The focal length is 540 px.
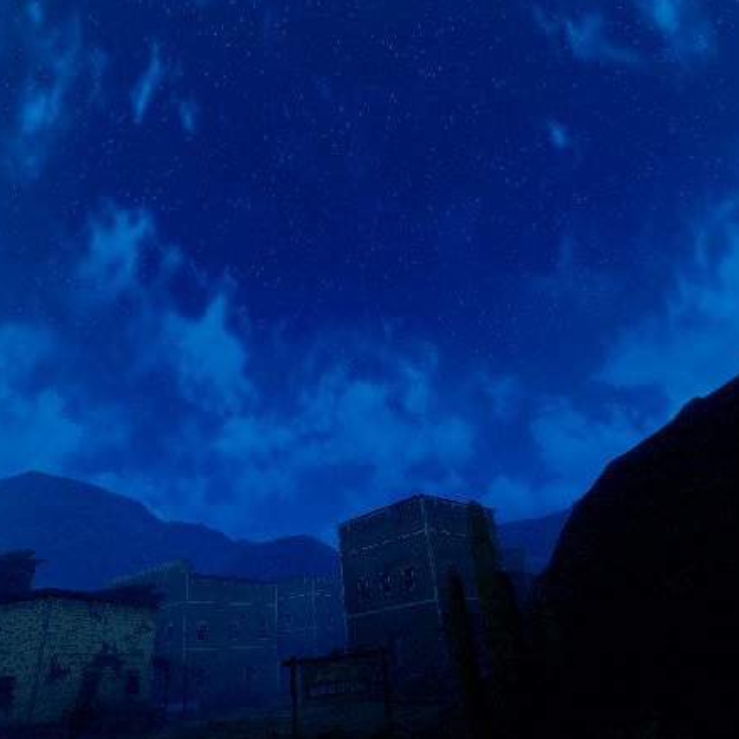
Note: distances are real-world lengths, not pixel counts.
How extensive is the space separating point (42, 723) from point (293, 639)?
4499cm

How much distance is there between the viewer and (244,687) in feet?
168

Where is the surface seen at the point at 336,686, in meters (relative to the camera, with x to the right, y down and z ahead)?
(-0.98, 9.45, 15.90)

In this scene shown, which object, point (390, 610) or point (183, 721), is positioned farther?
point (183, 721)

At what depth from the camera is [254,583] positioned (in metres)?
56.9

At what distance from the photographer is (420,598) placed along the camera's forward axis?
32280mm

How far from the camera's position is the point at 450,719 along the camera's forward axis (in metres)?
16.7

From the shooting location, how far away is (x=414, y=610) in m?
32.4

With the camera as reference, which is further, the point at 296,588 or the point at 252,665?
the point at 296,588

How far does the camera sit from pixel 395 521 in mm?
35396

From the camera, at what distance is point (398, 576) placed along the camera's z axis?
111ft

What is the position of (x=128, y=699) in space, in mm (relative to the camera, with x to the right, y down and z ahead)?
(-14283, 19616, 31387)

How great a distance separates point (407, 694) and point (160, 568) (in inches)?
1406

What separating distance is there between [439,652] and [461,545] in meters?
6.91

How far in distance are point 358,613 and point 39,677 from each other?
18307mm

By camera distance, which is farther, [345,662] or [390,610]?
[390,610]

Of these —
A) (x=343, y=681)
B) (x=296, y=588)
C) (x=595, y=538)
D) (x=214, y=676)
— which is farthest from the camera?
(x=296, y=588)

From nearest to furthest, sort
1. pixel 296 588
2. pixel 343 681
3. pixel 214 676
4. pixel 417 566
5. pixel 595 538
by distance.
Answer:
pixel 595 538 < pixel 343 681 < pixel 417 566 < pixel 214 676 < pixel 296 588

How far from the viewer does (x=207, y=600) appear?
51.4 m

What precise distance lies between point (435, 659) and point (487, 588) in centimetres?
2544

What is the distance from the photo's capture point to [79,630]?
31.2 meters

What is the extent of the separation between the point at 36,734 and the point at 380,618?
63.4 ft

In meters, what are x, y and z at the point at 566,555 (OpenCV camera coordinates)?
(4.35, 4.13, 11.94)
